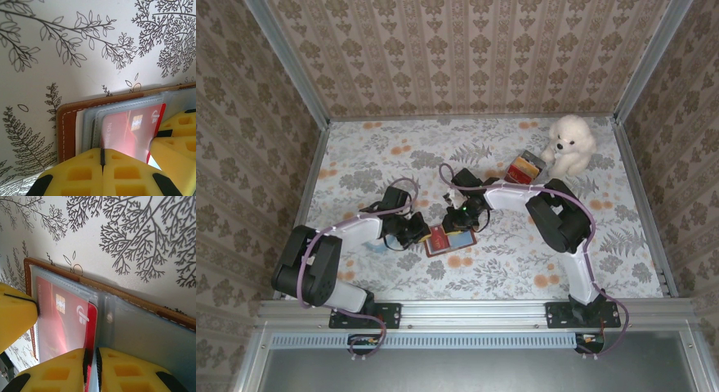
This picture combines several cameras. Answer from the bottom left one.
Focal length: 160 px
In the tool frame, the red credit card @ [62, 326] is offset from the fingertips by 1.8 centimeters left, 1.0 centimeters up and 1.3 centimeters forward.
